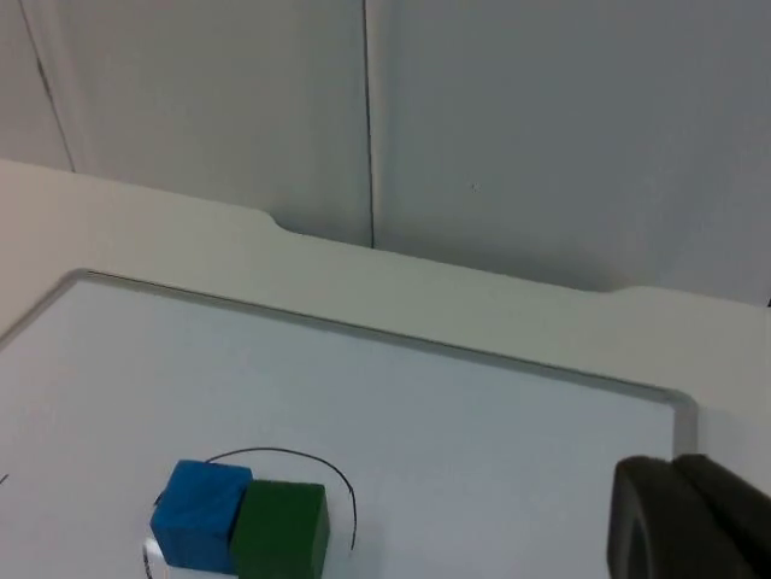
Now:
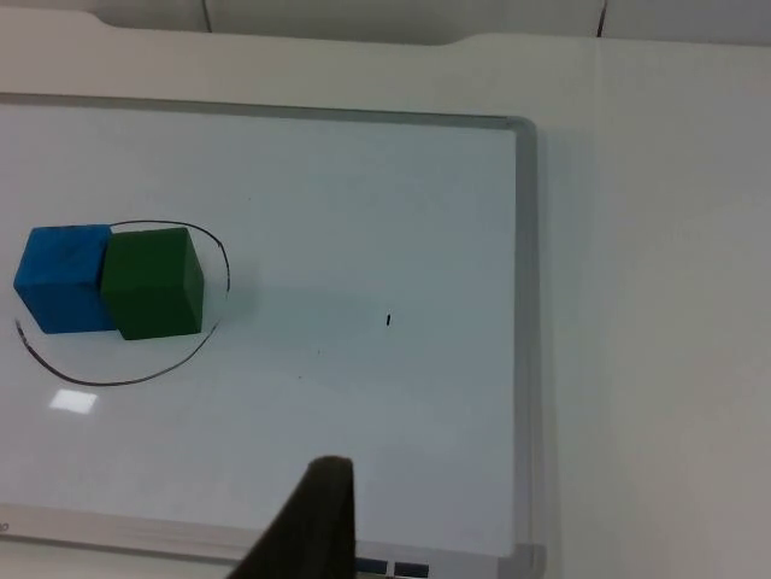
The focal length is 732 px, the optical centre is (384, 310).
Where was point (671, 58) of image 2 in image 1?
out of view
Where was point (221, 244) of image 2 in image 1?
[352, 490]
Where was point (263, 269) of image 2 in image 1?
[390, 528]
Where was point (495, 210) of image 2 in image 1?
hidden
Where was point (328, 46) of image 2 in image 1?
[483, 278]
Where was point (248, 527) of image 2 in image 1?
out of view
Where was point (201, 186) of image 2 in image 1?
[342, 418]
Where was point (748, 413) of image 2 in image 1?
out of view
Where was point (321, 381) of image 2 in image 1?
out of view
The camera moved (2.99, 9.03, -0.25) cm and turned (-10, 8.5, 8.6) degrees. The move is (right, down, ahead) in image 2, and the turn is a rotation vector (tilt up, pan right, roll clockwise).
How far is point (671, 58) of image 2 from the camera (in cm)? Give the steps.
In image 1: out of view, so can't triangulate
Depth ≈ 66.3 cm
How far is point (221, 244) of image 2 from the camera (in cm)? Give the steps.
In image 1: (352, 490)
Lens distortion: small
With the camera's turn undone = (352, 490) rotated by (10, -8.5, -8.6) degrees = (262, 372)
Shift in y = 372 - 244 = 128 px
Pixels from centre = 372 - 310 = 62 px
Depth = (focal length * move down - pixels from centre * move ahead) / shift = (732 * 9.03 - 62 * (-0.25)) / 128 = (6609.96 - (-15.5)) / 128 = 6625.46 / 128 = 51.8 cm
